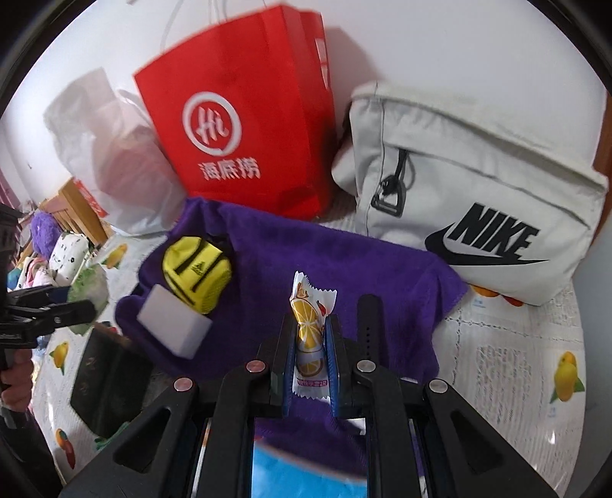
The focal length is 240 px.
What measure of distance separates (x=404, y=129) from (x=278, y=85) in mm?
124

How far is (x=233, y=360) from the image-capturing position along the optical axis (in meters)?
0.205

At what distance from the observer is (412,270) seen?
217mm

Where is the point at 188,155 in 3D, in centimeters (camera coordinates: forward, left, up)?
(27.0, 16.9, 14.5)

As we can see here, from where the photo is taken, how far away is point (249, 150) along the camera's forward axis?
0.797 ft

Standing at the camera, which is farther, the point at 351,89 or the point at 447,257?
the point at 351,89

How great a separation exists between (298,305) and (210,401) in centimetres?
6.4

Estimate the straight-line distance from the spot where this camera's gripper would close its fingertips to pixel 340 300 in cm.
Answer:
11.2

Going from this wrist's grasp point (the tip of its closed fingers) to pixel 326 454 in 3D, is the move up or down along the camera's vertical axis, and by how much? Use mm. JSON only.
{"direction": "down", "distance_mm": 104}

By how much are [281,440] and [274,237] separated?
0.220 m

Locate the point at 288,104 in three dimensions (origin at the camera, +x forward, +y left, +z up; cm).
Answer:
(19.3, 2.2, 15.1)

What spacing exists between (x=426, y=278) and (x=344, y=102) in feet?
0.839

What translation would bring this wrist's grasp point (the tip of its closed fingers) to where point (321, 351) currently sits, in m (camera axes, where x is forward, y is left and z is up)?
(-0.025, -0.004, -0.006)

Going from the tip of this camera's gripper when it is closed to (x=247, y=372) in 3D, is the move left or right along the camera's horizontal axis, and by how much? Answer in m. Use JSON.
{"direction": "left", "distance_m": 0.022}

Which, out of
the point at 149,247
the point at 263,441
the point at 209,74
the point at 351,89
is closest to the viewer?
the point at 263,441

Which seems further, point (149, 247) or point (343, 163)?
point (149, 247)

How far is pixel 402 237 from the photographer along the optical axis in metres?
0.229

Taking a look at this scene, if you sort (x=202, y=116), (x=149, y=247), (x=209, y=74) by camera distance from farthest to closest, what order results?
1. (x=149, y=247)
2. (x=202, y=116)
3. (x=209, y=74)

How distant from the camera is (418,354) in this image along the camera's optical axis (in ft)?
0.538

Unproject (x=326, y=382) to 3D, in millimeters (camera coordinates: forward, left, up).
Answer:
(101, -7, -57)

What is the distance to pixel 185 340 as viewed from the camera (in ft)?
0.644

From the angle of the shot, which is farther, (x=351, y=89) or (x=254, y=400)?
(x=351, y=89)

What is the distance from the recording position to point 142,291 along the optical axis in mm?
245

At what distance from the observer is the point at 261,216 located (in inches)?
11.21

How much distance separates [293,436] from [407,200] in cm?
22.4

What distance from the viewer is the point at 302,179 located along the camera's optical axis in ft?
0.856

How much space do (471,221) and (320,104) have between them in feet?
0.663
